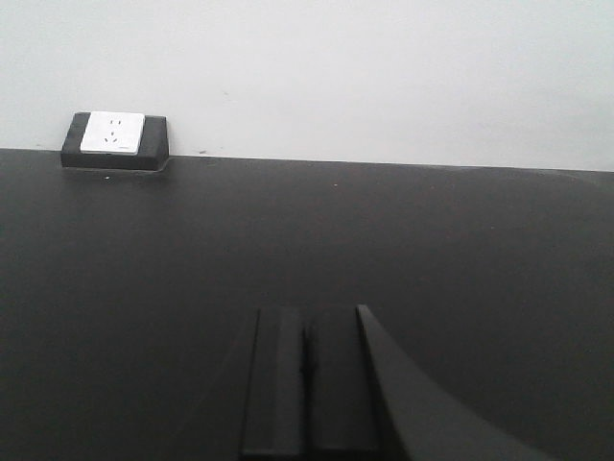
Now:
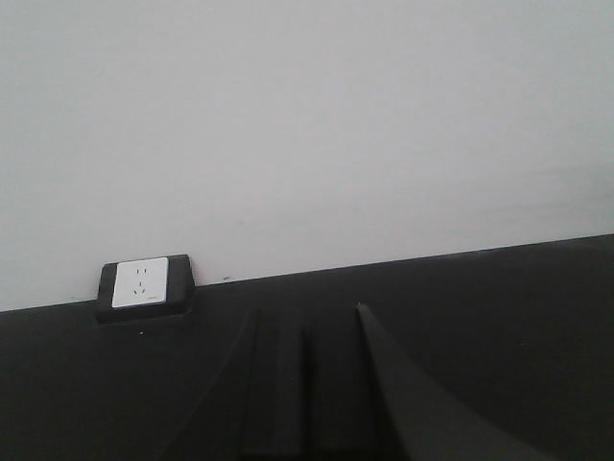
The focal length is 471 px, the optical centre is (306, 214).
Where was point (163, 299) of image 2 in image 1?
[135, 151]
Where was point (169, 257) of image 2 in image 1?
[146, 115]
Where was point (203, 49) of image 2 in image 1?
out of view
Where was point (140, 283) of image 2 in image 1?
[112, 133]
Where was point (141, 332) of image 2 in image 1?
[107, 177]
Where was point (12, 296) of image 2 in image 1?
out of view
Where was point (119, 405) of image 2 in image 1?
[75, 221]
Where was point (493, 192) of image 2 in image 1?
[484, 106]
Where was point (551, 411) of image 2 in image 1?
[512, 271]
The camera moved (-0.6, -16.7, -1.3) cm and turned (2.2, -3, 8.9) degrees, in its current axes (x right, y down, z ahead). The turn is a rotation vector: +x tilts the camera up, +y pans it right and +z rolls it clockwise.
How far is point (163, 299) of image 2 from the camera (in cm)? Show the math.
Same point in image 1: (135, 151)
Lens distortion: small
With the camera's turn undone = (135, 151) rotated by (-2.2, 3, -8.9) degrees = (157, 195)
Disparity in y = 195 - 299 = -104 px
Pixels from centre = 195 - 214 = -19 px
Depth = (focal length × move down - pixels from centre × move ahead) / disparity = (471 × (-16.7) - (-19) × (-1.3)) / (-104) = (-7865.7 - 24.7) / (-104) = -7890.4 / (-104) = 75.9 cm
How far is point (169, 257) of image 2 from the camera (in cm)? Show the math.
Same point in image 1: (146, 115)
Lens distortion: small
With the camera's turn undone = (146, 115) rotated by (-2.2, 3, -8.9) degrees = (162, 159)
Disparity in y = 159 - 257 = -98 px
Pixels from centre = 159 - 214 = -55 px
Depth = (focal length × move down - pixels from centre × move ahead) / disparity = (471 × (-16.7) - (-55) × (-1.3)) / (-98) = (-7865.7 - 71.5) / (-98) = -7937.2 / (-98) = 81.0 cm
